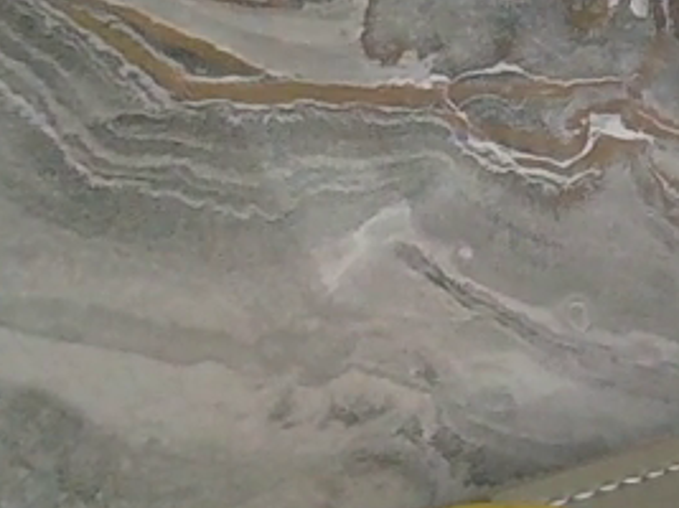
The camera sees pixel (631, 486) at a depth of 11.2cm.
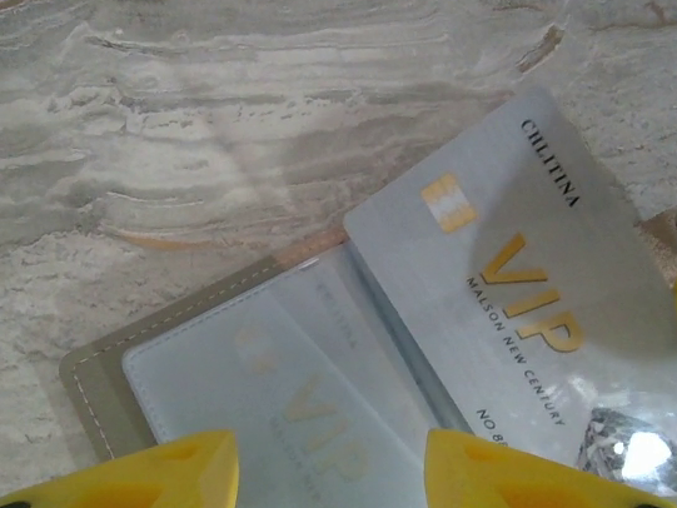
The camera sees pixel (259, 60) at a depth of 14.4cm.
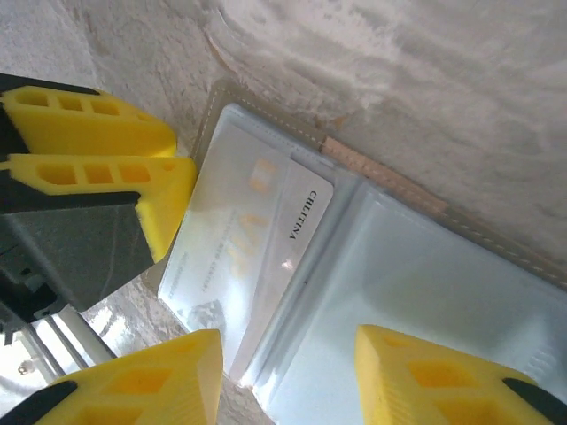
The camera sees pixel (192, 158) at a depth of 15.6cm.
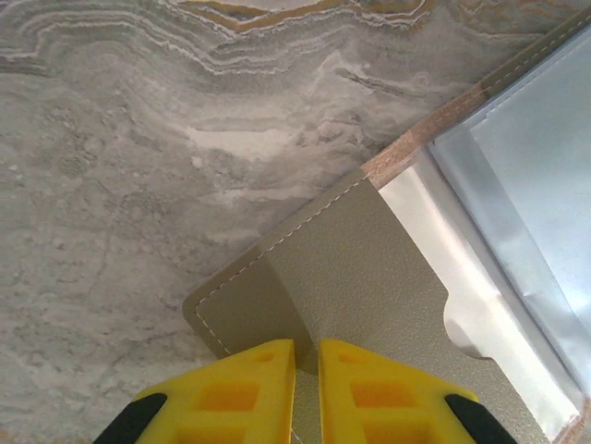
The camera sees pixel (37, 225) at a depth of 8.4cm.
